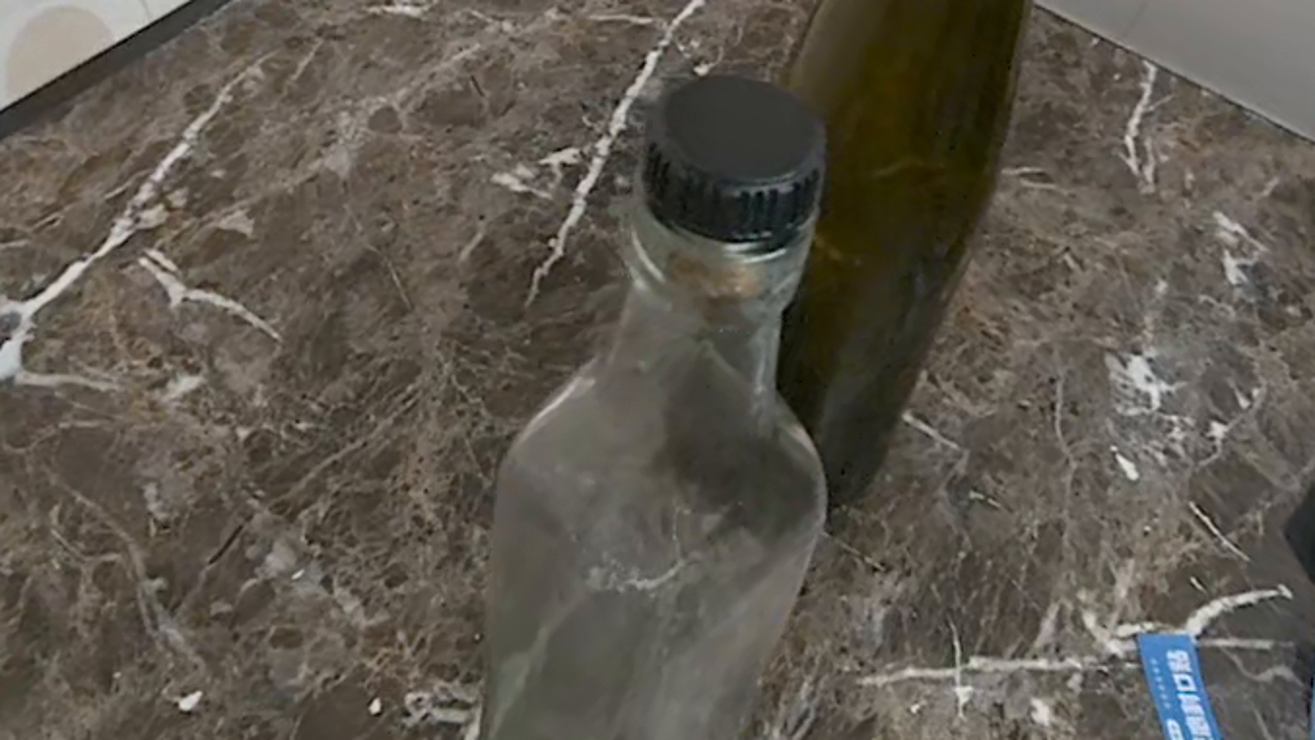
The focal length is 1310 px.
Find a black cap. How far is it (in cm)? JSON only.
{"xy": [729, 136], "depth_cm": 20.0}
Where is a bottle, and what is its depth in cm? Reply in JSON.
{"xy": [665, 484], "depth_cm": 23.9}
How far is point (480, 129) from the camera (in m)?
0.596
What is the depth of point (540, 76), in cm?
62.7
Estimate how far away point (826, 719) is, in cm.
42.6
